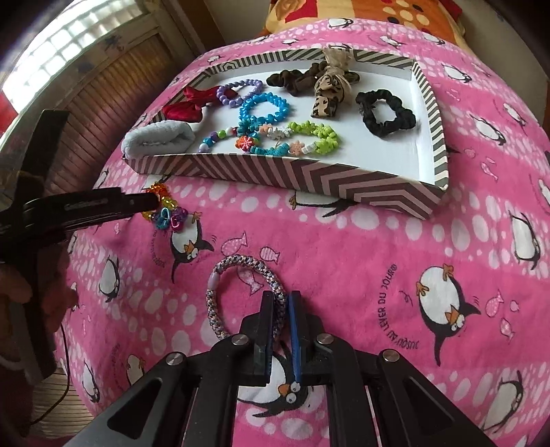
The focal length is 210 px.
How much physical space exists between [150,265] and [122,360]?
0.10 meters

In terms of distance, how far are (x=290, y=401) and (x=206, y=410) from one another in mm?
78

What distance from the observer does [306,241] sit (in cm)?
13.4

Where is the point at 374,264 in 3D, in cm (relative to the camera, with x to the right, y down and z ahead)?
(5.8, 1.2, 11.7)

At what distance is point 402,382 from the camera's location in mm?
49

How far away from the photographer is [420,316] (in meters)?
0.10

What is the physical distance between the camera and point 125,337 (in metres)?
0.14

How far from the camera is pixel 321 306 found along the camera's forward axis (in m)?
0.12

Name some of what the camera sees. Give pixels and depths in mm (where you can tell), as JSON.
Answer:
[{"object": "striped box lid", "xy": [309, 171], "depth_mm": 120}, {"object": "black scrunchie", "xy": [384, 113], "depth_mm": 158}, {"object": "blue bead bracelet", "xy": [264, 106]}, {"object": "orange bead bracelet", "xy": [159, 194]}, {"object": "orange patterned pillow", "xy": [361, 13]}, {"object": "small multicoloured ring trinket", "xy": [168, 220]}]

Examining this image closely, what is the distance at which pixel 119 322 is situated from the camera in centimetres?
15.2

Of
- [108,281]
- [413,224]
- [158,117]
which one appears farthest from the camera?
[158,117]

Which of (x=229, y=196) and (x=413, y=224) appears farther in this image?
(x=229, y=196)

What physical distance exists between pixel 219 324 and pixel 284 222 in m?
0.08

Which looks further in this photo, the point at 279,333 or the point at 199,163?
the point at 199,163

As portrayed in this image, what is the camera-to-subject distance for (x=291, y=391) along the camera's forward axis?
101mm

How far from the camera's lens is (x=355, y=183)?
0.370ft

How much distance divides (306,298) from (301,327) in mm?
37

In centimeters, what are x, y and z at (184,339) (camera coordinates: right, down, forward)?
(-6.6, 6.8, 13.0)
